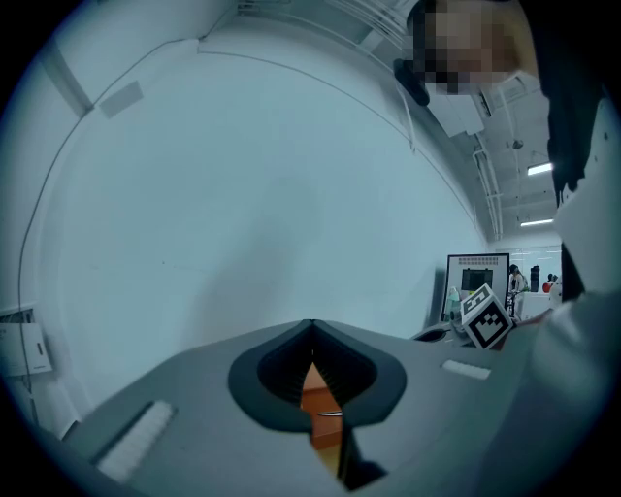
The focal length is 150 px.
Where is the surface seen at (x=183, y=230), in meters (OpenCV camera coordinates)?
(-0.367, -0.047, 0.347)

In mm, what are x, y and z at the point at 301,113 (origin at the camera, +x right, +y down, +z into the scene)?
(-40, -609, 528)

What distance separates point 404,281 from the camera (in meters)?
0.697

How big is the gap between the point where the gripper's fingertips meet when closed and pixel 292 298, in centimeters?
37.6

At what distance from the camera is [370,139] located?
0.691 metres

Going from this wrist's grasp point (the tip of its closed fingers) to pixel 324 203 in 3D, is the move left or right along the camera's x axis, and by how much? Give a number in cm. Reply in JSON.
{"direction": "right", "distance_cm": 4.6}

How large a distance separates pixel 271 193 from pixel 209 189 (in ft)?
0.649

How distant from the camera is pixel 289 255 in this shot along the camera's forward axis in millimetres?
469

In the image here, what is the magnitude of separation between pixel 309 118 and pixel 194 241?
679mm

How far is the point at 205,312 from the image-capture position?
1.163 ft

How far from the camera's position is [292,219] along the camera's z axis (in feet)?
1.581

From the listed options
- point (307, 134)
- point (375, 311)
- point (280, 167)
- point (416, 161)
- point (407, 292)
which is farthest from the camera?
point (416, 161)

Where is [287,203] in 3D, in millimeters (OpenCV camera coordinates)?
(-76, -146, 479)

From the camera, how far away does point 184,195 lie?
1.149 ft

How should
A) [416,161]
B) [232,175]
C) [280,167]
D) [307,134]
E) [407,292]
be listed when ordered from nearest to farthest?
[232,175] → [280,167] → [307,134] → [407,292] → [416,161]

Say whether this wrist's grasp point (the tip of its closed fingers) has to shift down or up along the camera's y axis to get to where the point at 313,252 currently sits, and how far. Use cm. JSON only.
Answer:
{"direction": "up", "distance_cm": 3.2}

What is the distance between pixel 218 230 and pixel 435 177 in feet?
5.546

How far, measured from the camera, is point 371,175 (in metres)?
0.654

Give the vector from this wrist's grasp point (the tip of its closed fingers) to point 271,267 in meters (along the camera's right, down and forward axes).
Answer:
(-0.129, 0.011, 0.333)

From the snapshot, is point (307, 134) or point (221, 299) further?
point (307, 134)

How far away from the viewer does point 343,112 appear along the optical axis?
0.635 metres

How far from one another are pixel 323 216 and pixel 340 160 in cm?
28.8

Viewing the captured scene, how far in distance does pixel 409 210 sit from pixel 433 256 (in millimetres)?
417

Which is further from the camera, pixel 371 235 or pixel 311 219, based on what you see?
pixel 371 235

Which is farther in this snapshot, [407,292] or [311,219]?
[407,292]

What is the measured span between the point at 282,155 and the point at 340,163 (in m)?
0.253

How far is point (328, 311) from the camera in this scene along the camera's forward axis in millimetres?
507
